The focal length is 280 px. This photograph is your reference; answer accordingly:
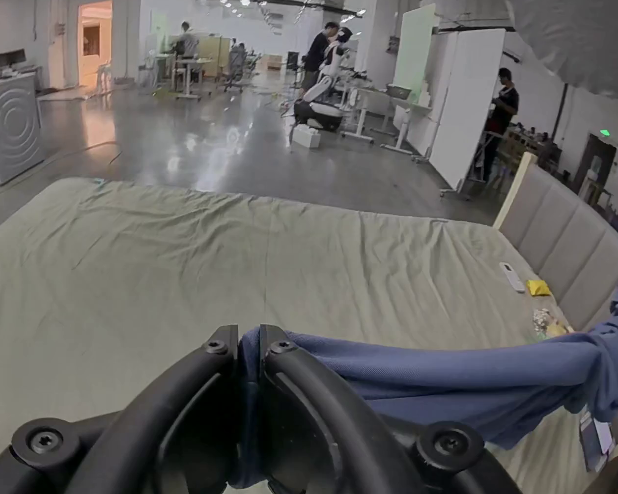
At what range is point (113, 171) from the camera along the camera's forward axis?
5.982 ft

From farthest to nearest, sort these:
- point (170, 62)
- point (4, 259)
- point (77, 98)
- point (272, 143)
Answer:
point (170, 62), point (77, 98), point (272, 143), point (4, 259)

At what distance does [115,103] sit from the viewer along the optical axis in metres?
3.56

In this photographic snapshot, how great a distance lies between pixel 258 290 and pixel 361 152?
9.987ft

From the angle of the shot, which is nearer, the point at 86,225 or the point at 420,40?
the point at 86,225

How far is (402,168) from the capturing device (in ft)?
10.41

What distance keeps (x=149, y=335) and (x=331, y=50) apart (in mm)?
3911

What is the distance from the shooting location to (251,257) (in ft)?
2.36

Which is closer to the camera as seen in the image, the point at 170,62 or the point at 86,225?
the point at 86,225

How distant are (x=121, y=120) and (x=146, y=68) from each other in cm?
304.9

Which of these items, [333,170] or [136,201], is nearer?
[136,201]

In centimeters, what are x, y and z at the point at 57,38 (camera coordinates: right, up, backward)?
(-541.3, 460.4, -315.9)

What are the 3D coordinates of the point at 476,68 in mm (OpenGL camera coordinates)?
(1858, 1708, -2213)

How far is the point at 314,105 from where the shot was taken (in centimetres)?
355.1

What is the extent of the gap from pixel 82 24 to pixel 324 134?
6.31 m

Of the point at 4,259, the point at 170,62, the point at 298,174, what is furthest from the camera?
the point at 170,62

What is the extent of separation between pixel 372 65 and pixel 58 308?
582.7 cm

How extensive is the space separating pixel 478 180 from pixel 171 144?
398.5 cm

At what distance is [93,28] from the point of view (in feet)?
12.01

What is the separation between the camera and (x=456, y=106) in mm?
2687

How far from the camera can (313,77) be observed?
3717mm

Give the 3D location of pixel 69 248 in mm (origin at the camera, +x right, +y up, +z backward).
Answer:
(-626, -27, -554)

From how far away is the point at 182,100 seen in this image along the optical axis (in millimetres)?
4123
